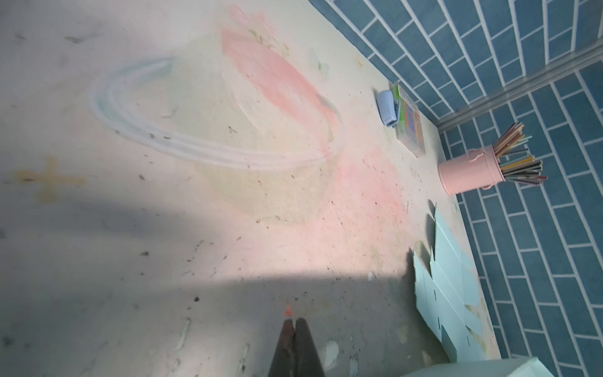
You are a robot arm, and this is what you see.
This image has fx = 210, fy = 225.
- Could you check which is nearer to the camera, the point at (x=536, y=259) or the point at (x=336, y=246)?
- The point at (x=336, y=246)
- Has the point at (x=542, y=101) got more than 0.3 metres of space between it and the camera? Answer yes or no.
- Yes
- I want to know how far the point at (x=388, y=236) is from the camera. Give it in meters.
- 0.323 metres
